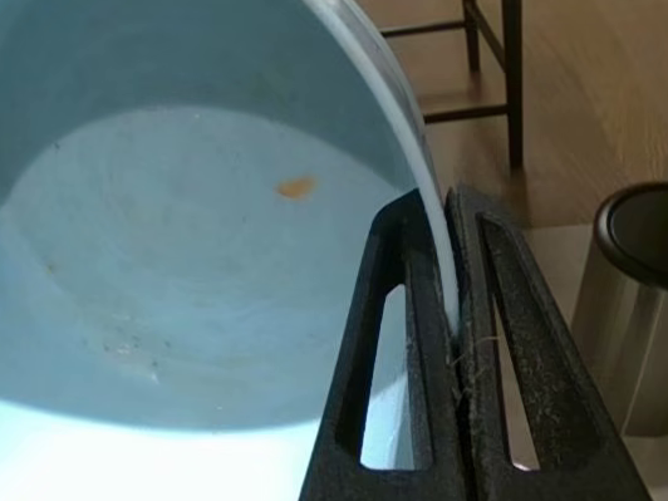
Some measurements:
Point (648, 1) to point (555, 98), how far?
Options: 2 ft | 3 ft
2 ft
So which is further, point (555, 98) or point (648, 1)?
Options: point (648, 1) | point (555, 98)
point (648, 1)
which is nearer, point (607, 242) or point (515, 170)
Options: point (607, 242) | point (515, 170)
point (607, 242)
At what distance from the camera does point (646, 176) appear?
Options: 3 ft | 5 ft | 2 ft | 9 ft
5 ft
